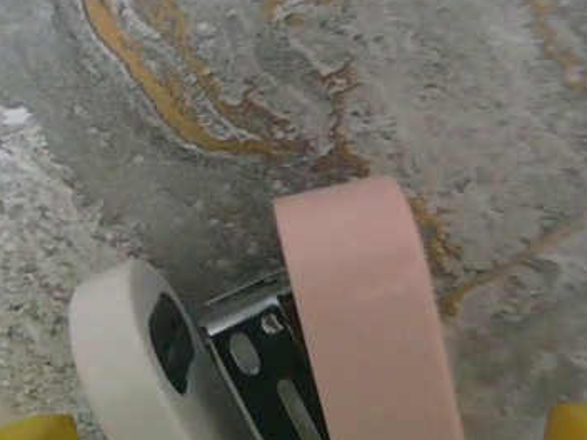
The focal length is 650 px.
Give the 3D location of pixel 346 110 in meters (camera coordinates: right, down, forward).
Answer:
(0.008, -0.016, 0.092)

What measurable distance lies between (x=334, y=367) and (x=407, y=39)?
4.7cm

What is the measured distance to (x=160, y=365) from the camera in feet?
0.240

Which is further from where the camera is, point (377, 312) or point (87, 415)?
point (87, 415)

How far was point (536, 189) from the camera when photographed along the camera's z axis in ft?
0.314

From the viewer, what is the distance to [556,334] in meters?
0.101

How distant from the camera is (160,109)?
0.091m

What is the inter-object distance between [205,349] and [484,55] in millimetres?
56

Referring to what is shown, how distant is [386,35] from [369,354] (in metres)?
0.044

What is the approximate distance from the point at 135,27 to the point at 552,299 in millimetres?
73

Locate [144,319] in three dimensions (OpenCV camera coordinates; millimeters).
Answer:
(-17, 11, 75)

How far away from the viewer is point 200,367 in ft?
0.268

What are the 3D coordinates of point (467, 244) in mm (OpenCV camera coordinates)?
(26, 4, 97)

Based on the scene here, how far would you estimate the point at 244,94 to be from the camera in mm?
91

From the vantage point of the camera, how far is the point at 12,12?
8.8 cm

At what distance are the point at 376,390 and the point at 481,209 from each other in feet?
0.115

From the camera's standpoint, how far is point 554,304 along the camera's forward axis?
3.92 inches

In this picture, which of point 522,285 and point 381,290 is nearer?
point 381,290

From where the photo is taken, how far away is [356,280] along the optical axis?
0.242 ft

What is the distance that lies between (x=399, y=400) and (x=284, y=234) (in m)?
0.023

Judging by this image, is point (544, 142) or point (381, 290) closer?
point (381, 290)
